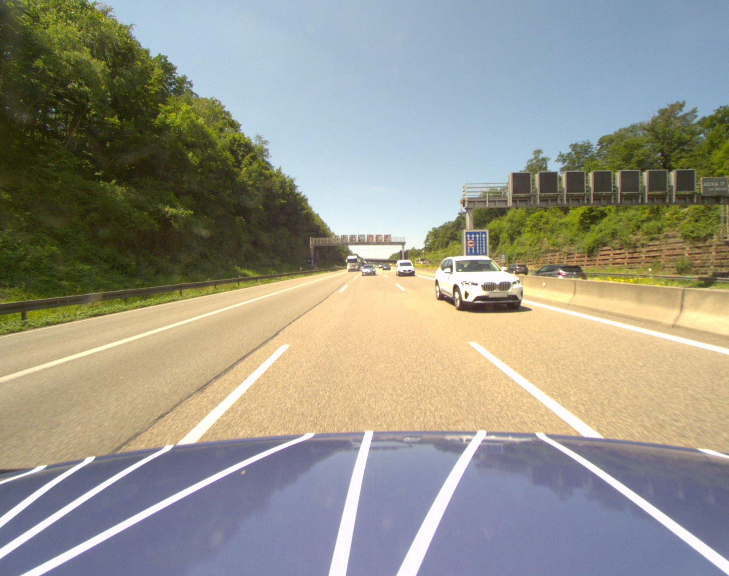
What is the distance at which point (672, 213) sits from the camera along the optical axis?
32.7 meters

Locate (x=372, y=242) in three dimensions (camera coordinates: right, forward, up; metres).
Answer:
(1.67, 71.05, 9.97)

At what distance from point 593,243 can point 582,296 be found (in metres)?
40.9

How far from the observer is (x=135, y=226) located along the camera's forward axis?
23712 millimetres

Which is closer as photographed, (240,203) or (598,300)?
(598,300)

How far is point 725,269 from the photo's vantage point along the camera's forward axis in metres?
27.0

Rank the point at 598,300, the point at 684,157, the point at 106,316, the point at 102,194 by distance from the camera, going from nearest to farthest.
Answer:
the point at 598,300 → the point at 106,316 → the point at 102,194 → the point at 684,157

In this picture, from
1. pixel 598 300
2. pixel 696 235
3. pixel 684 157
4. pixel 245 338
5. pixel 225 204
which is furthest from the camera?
pixel 684 157

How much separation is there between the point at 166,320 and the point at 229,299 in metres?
6.49

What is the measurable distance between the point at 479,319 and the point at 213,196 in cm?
4330

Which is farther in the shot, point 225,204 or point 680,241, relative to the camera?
point 225,204

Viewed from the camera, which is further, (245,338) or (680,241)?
(680,241)

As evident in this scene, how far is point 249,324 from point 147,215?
22.3m

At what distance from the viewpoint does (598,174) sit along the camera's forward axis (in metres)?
22.8

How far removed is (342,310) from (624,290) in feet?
26.7

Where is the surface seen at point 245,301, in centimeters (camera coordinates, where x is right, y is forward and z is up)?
(-563, 1588, -61)

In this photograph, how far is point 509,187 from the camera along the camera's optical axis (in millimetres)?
23046

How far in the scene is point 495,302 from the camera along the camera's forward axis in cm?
1135

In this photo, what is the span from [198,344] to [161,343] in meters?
1.03

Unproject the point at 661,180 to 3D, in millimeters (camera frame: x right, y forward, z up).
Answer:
(20644, 22545, 7553)

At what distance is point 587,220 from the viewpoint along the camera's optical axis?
149 ft

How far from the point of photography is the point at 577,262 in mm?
46686

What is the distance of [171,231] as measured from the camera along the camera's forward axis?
1066 inches
